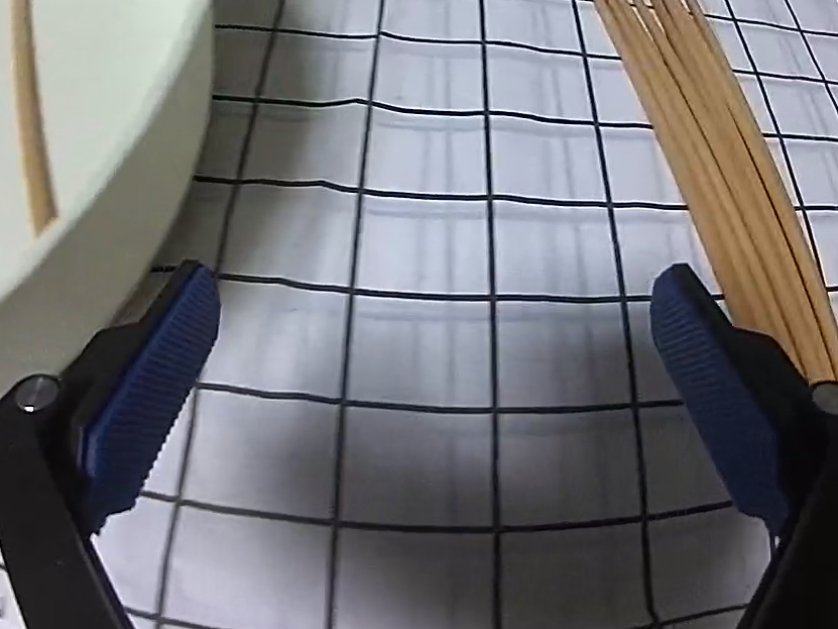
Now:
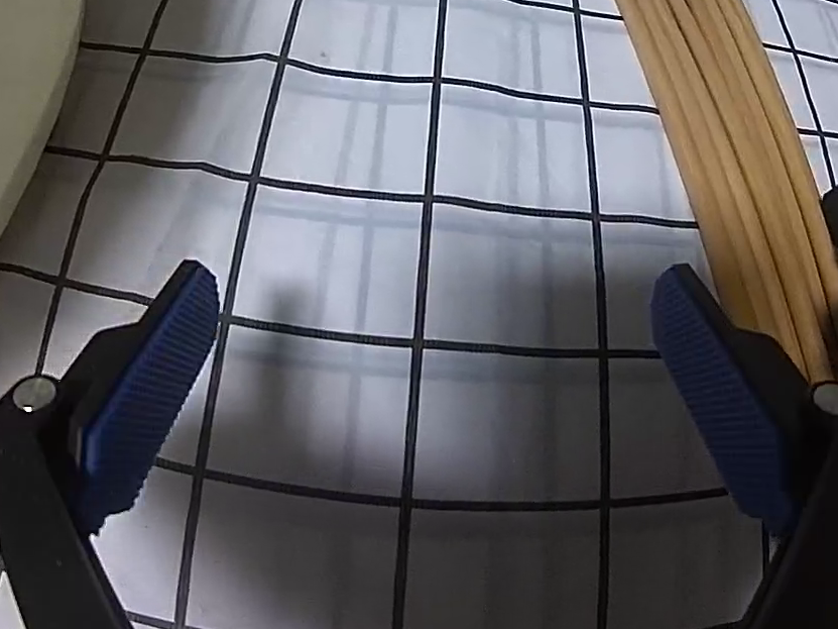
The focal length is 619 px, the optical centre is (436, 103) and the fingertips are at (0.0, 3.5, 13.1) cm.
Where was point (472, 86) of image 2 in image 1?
[512, 116]
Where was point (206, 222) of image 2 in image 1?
[328, 224]
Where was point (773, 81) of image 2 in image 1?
[742, 99]
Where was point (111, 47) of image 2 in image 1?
[228, 98]
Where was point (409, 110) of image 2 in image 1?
[469, 136]
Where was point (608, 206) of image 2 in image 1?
[620, 199]
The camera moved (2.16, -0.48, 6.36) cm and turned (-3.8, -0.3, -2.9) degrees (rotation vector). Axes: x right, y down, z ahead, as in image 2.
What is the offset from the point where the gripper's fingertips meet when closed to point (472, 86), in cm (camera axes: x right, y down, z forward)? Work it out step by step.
Match in image 1: (512, 116)
Lens distortion: small
Without the rotation = (512, 116) rotated by (3.8, 0.3, 2.9) degrees = (516, 79)
Shift in x = 516 - 472 = 44 px
Pixels from centre = 516 - 436 = 80 px
Depth = (focal length · move right - pixels from centre · move ahead) / shift = (619 · 2.16 - 80 · 6.36) / 44 = (1337.04 - 508.8) / 44 = 828.24 / 44 = 18.8 cm
Right of the camera = (x - centre x) · depth / focal length = (472 - 436) · 18.8 / 619 = 1.1 cm
Down from the camera = (y - centre y) · depth / focal length = (86 - 103) · 18.8 / 619 = -0.5 cm
From the fingertips = (right, down, depth) - fingertips = (1.1, -0.5, 18.8) - (0.0, 3.5, 13.1) = (1.1, -4.0, 5.7) cm
Is that point where the fingertips would close? no
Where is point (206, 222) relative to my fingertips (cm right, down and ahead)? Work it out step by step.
Match in image 1: (328, 224)
Lens distortion: too large to triangulate
Depth ≈ 15.2 cm
Right of the camera ≈ -6.0 cm
Down from the camera ≈ 3.1 cm
From the fingertips = (right, down, depth) - fingertips = (-6.0, 3.1, 15.2) - (0.0, 3.5, 13.1) = (-6.0, -0.4, 2.1) cm
Is that point where the fingertips would close? no
